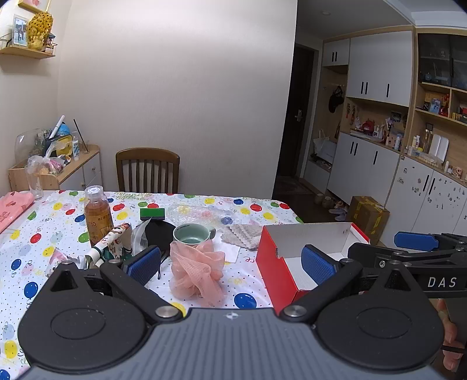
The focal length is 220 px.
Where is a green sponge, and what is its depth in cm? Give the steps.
Location: (152, 213)
Opposite edges: (139, 214), (165, 214)
Apparent size = 165 - 139 = 26 px
Physical size: about 6.8 cm
Distance from the camera = focal length * physical size / apparent size = 220 * 6.8 / 26 = 57.5 cm
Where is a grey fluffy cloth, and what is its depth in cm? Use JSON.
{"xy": [242, 234], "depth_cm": 60.7}
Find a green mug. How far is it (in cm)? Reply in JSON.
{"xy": [191, 234], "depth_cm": 53.2}
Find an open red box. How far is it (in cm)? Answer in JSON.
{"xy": [274, 272], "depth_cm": 40.8}
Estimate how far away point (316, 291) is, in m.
0.067
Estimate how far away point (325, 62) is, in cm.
246.7
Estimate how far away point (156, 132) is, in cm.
129.6
